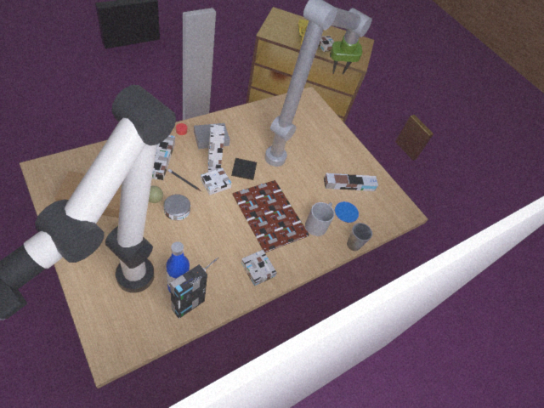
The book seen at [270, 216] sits 1.39 m from the camera.
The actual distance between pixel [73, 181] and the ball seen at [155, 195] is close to 0.25 m.
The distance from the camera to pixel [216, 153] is 1.39 m.
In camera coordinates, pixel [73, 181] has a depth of 1.29 m.
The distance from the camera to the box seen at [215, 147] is 1.37 m.
